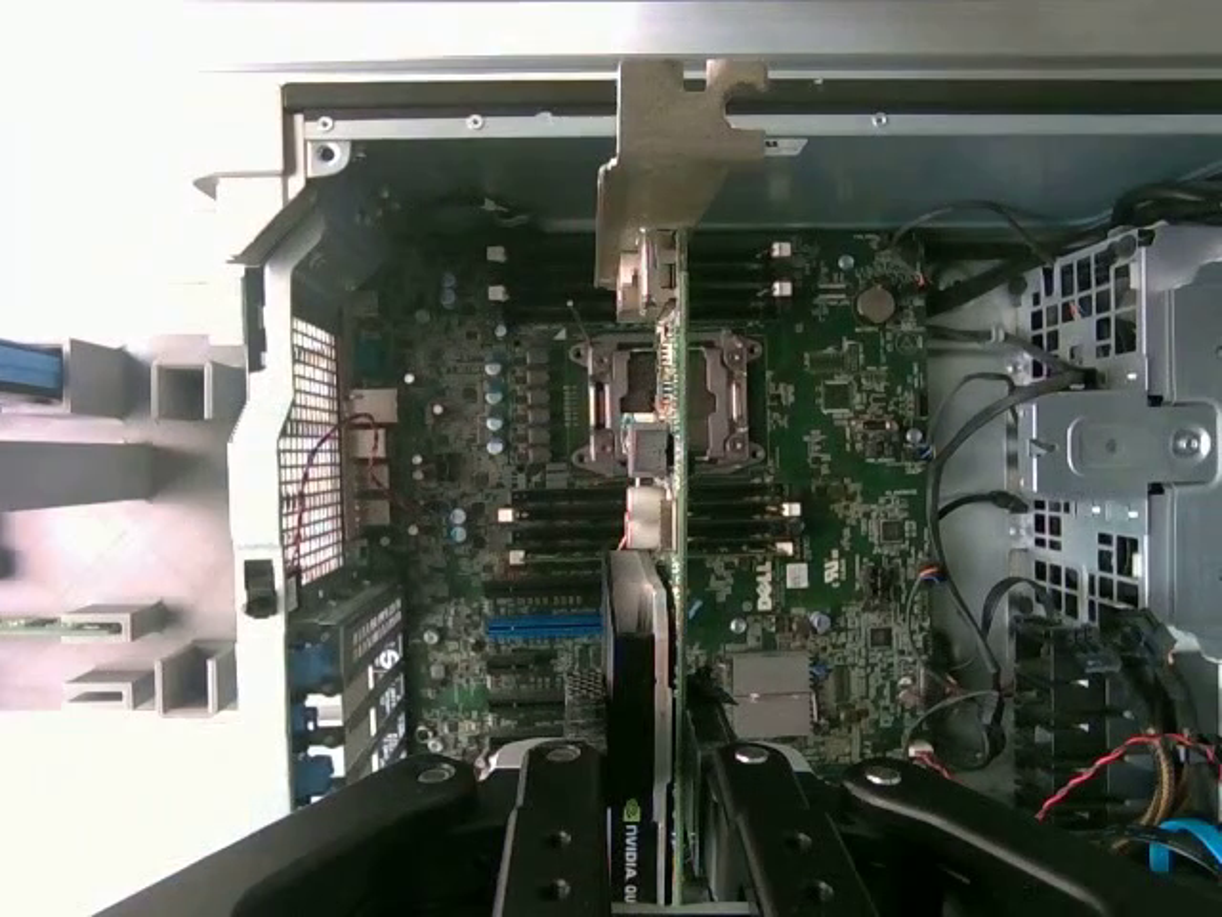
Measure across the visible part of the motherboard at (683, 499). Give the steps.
Physical size ≈ 30.0 cm
Opposite edges: (357, 494), (920, 503)
Apparent size = sqrt((920 - 357)^2 + (503 - 494)^2) = 563 px
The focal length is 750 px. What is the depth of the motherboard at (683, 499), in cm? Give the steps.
Distance from the camera = focal length * physical size / apparent size = 750 * 30.0 / 563 = 40.0 cm
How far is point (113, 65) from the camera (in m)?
0.412
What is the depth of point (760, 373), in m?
0.406
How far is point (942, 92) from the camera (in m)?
0.257
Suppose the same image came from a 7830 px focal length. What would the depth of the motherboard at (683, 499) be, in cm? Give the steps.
Distance from the camera = focal length * physical size / apparent size = 7830 * 30.0 / 563 = 417.2 cm
